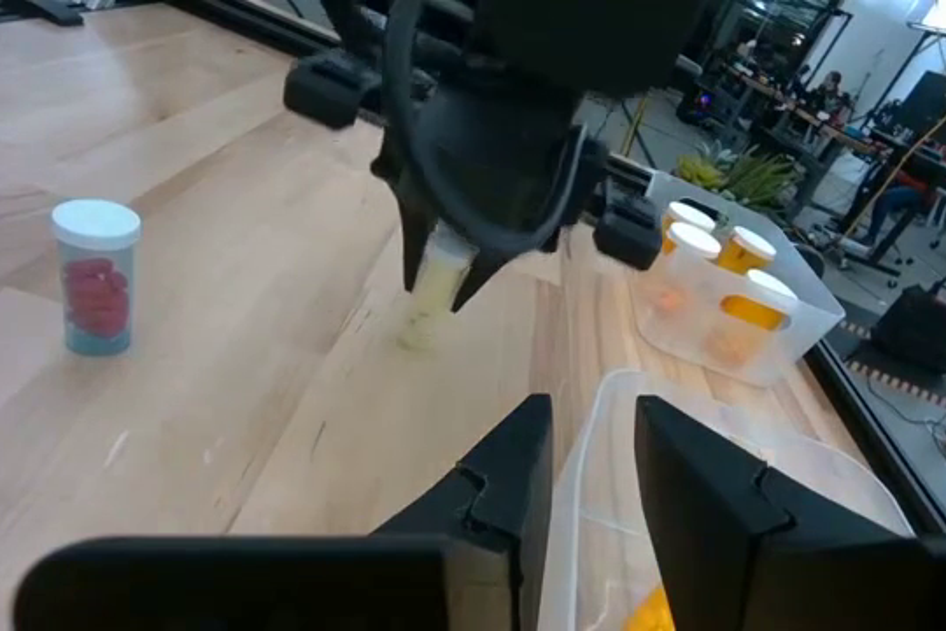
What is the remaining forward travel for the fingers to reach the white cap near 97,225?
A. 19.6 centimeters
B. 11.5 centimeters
B
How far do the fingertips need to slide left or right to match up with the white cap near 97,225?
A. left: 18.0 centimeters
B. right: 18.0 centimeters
A
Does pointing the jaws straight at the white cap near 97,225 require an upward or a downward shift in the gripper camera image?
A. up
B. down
A
